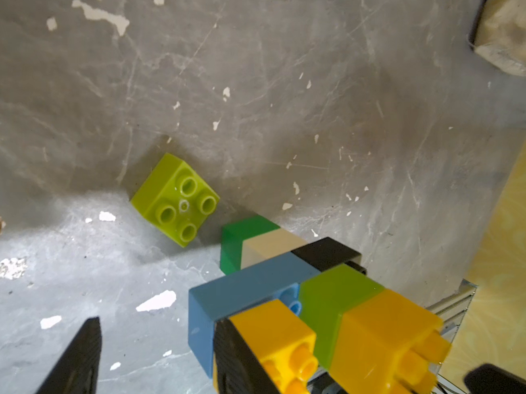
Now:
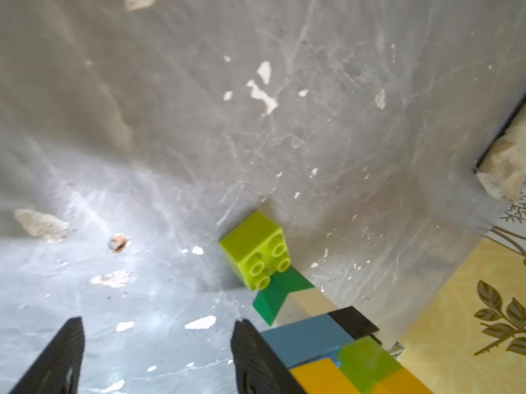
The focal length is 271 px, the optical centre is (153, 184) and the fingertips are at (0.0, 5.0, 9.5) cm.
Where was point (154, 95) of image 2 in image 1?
out of view
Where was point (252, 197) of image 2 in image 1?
[151, 139]
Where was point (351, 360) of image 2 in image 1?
[314, 296]
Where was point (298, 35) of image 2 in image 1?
out of view
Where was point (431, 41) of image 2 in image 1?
out of view
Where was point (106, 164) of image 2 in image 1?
out of view
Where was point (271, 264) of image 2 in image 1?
[189, 207]
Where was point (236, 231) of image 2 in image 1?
[145, 183]
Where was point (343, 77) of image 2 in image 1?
out of view
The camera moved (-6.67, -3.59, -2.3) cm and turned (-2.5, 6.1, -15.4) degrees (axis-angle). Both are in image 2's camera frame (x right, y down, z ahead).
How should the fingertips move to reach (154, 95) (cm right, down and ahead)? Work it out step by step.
Same point in image 1: out of view, so can't triangulate
Depth ≈ 10.8 cm
Right of the camera ≈ 0.0 cm
Down from the camera ≈ -3.3 cm
Offset = (right, down, depth) − fingertips = (0.0, -3.3, 10.8) − (0.0, 5.0, 9.5) = (0.0, -8.3, 1.3) cm
Is that point where the fingertips would close? no
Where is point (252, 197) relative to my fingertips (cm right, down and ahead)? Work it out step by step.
Same point in image 1: (151, 139)
Lens distortion: small
Without the rotation = (151, 139) rotated by (2.5, -6.1, 15.4) degrees = (136, 124)
Disparity in x = 136 − 252 = -116 px
Pixels from centre = 136 − 153 = -17 px
Depth = (focal length × move right − pixels from centre × move ahead) / disparity = (271 × (-6.67) − (-17) × (-2.3)) / (-116) = (-1807.57 − 39.1) / (-116) = -1846.67 / (-116) = 15.9 cm
Right of the camera = (x − centre x) × depth / focal length = (252 − 153) × 15.9 / 271 = 5.8 cm
Down from the camera = (y − centre y) × depth / focal length = (197 − 184) × 15.9 / 271 = 0.8 cm
Offset = (right, down, depth) − fingertips = (5.8, 0.8, 15.9) − (0.0, 5.0, 9.5) = (5.8, -4.2, 6.4) cm
Is that point where the fingertips would close? no
